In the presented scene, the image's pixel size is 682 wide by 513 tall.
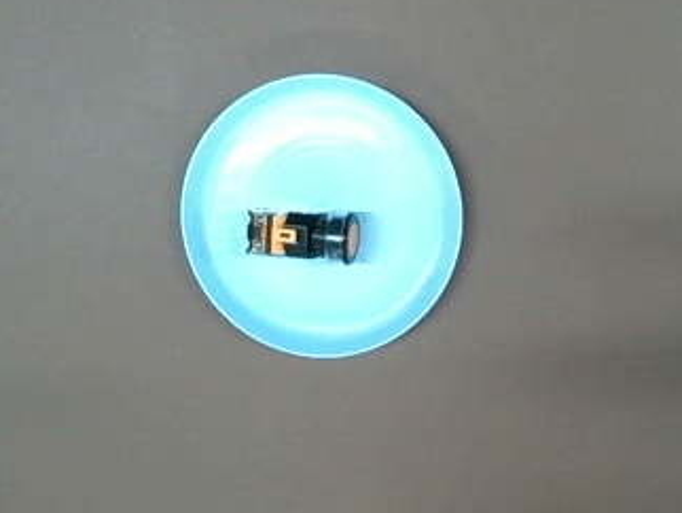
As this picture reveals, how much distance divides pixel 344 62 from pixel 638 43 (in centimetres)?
19.3

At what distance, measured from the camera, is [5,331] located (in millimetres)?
611

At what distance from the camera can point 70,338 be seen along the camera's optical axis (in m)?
0.60

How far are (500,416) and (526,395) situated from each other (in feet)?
0.08

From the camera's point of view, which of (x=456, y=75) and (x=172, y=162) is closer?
(x=456, y=75)

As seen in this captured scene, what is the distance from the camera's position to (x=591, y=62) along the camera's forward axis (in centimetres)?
52.6

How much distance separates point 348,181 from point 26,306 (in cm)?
24.4

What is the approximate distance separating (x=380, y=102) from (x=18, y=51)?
0.24 meters

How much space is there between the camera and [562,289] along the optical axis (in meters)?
0.54

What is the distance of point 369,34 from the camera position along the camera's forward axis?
548 mm

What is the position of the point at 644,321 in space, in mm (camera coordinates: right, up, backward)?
(207, -44, -537)

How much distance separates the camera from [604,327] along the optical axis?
0.54 metres

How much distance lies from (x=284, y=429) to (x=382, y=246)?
5.84 inches

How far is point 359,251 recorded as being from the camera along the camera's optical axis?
558mm

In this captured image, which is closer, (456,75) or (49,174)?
(456,75)

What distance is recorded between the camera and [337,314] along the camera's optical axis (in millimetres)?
566

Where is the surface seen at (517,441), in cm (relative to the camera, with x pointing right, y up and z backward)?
(12.4, -13.0, -56.0)

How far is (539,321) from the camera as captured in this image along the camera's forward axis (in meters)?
0.55

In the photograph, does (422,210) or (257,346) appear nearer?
(422,210)

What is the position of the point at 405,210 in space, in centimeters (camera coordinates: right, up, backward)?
(4.4, 3.0, -54.9)

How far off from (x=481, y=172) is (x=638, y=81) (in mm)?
119
